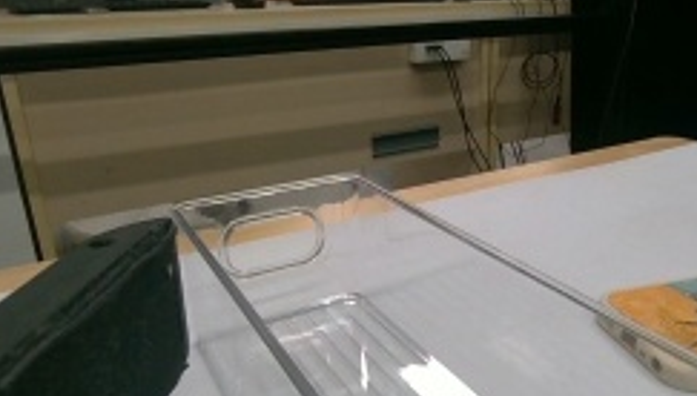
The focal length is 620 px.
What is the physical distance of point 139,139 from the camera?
56.43 inches

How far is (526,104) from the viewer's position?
6.083ft

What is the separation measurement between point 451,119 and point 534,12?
1.275 feet

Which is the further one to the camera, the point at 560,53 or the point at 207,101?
the point at 560,53

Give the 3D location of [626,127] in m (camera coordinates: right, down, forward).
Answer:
(0.728, -0.185, 1.556)

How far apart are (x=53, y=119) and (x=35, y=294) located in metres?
1.41

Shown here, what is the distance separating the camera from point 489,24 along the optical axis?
1.34 meters

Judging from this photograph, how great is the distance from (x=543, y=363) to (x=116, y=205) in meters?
1.33

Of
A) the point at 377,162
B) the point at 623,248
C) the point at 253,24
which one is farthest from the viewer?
the point at 377,162

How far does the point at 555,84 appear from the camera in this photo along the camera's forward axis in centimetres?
187.2

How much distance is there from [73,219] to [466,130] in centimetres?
103.3

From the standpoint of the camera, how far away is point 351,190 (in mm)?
332

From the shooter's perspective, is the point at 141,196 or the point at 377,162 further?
the point at 377,162

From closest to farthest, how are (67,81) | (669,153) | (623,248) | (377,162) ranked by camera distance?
(623,248)
(669,153)
(67,81)
(377,162)

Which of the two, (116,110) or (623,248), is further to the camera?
(116,110)

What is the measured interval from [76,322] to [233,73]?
1450 mm

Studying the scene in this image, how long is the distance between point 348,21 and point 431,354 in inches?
51.37

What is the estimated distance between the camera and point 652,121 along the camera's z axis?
1.56 meters

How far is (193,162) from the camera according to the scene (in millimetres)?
1502

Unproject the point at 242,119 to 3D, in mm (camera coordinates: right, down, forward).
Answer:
(-246, -188, 1516)

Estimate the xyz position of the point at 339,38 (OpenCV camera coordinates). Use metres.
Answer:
(-0.013, -0.310, 1.220)

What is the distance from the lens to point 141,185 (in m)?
1.47

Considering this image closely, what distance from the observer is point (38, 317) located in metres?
0.07
